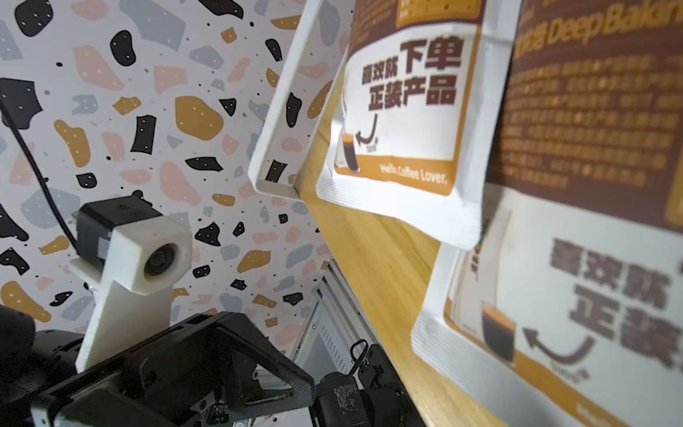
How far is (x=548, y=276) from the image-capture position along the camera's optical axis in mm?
72

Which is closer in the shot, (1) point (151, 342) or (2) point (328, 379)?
(1) point (151, 342)

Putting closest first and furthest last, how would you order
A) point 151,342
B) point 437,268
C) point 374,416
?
point 437,268, point 151,342, point 374,416

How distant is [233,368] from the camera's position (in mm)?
257

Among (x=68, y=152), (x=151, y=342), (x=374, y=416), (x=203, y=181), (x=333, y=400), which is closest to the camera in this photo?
(x=151, y=342)

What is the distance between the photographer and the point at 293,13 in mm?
592

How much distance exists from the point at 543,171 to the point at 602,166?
0.54 inches

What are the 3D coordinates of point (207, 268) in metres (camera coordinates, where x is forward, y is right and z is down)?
(0.734, -0.224, 0.093)

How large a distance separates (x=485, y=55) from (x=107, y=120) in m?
0.596

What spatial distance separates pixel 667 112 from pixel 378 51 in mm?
84

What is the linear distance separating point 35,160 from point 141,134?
11.9 centimetres

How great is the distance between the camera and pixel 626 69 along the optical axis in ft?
0.197

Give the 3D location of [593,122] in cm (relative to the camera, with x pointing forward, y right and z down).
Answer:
(6.5, 4.5, -1.5)

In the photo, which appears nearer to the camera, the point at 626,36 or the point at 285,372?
the point at 626,36

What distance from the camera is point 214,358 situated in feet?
0.863

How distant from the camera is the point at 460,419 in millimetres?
105

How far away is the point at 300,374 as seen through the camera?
0.242 meters

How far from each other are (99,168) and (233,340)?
0.450 meters

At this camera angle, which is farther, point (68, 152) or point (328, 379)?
point (68, 152)

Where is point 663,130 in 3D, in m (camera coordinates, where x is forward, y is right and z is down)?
(0.054, 0.050, -0.012)

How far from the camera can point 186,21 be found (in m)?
0.559

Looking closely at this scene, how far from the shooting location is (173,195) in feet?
2.153

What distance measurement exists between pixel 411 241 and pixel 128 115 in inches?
21.93
